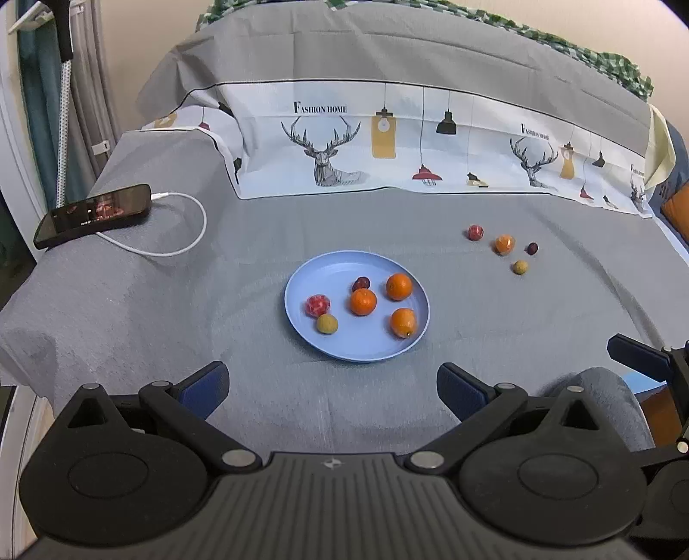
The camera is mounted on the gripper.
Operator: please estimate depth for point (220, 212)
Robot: Close to 0.525 m.
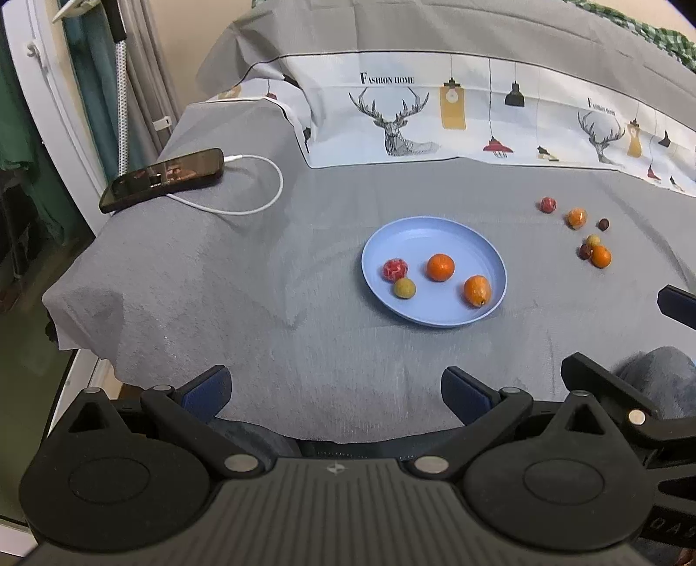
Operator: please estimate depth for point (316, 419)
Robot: Close to 0.318 m.
